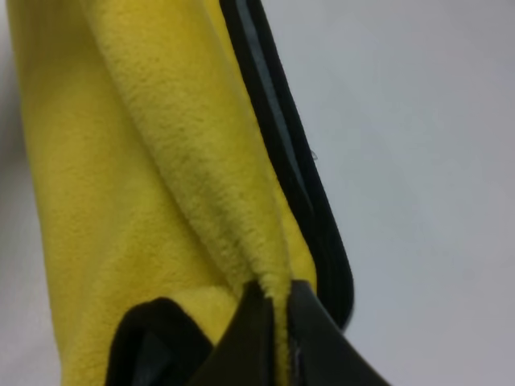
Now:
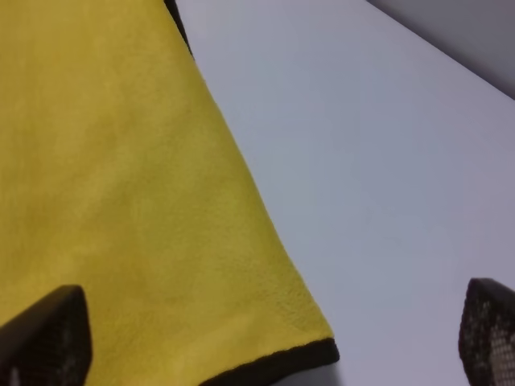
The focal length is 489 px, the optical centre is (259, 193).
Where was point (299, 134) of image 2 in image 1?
[375, 97]
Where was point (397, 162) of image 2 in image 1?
[479, 130]
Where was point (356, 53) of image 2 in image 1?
[439, 12]
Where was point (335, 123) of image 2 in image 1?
[413, 86]
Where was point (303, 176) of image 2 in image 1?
[377, 141]
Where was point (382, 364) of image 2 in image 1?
[454, 340]
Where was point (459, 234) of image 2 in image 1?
out of view
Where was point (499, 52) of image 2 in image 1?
out of view
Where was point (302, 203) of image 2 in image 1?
[376, 169]
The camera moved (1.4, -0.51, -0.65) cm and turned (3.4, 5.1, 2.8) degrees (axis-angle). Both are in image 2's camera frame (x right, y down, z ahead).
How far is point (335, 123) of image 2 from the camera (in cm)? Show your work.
Same point in image 1: (413, 86)
Lens distortion: small
Corrected for the turn = (413, 86) rotated by (-3.4, -5.1, -2.8) degrees = (360, 112)
Parallax in x = 360 - 335 = 25 px
Pixels from centre = 360 - 259 = 101 px
Depth = (focal length × move right - pixels from centre × move ahead) / parallax = (489 × 1.4 - 101 × (-0.65)) / 25 = (684.6 - (-65.65)) / 25 = 750.25 / 25 = 30.0 cm
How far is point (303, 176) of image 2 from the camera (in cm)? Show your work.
Same point in image 1: (377, 141)
Lens distortion: small
Corrected for the turn = (377, 141) rotated by (-3.4, -5.1, -2.8) degrees = (329, 166)
Parallax in x = 329 - 303 = 26 px
Pixels from centre = 329 - 259 = 70 px
Depth = (focal length × move right - pixels from centre × move ahead) / parallax = (489 × 1.4 - 70 × (-0.65)) / 26 = (684.6 - (-45.5)) / 26 = 730.1 / 26 = 28.1 cm
